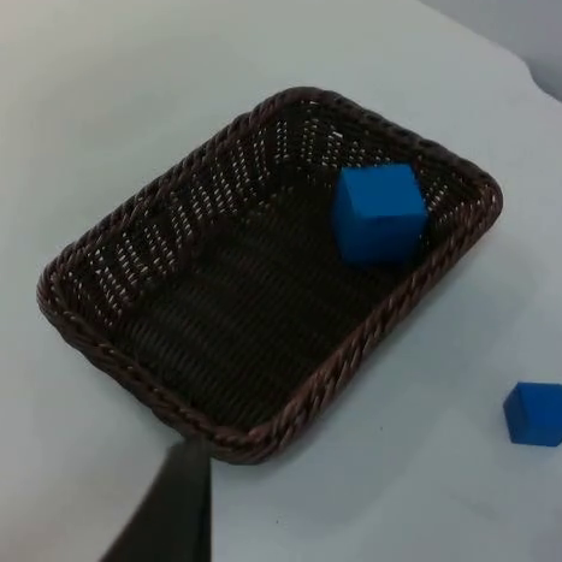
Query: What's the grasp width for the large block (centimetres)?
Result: 7.0 cm
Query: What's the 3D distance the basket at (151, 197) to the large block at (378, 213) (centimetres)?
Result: 15.5 cm
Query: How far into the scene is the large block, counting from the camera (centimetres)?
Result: 49.7 cm
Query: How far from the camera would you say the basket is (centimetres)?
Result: 50.0 cm
